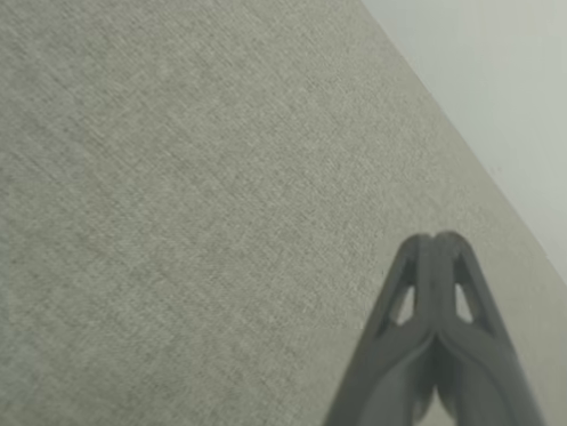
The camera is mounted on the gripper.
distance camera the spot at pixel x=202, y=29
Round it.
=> 0.25 metres
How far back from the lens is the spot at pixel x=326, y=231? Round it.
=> 0.25 metres
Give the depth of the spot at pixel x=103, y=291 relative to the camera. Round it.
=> 0.18 metres
